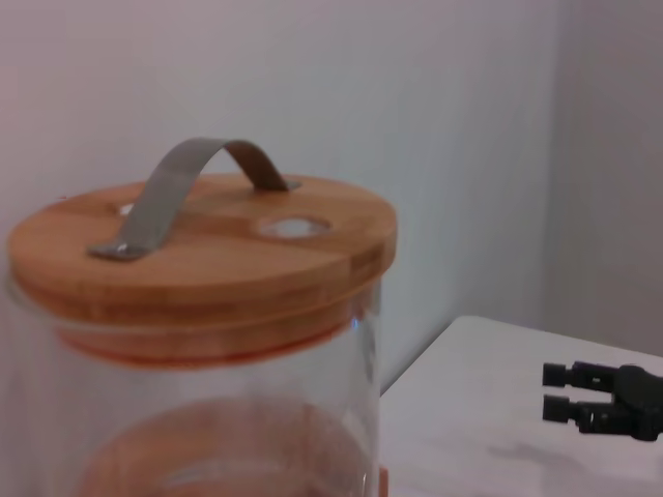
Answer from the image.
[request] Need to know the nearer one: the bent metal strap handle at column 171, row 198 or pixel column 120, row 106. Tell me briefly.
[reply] Closer: the bent metal strap handle at column 171, row 198
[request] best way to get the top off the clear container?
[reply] Grip the metal strap and pull straight up, steadying the container.
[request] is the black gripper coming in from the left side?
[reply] No, it's on the right.
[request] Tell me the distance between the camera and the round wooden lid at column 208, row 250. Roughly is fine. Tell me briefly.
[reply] It's about 21 centimeters away.
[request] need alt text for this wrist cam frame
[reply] A clear container with a wooden lid stands in the foreground, with a black two-pronged gripper at the right edge.
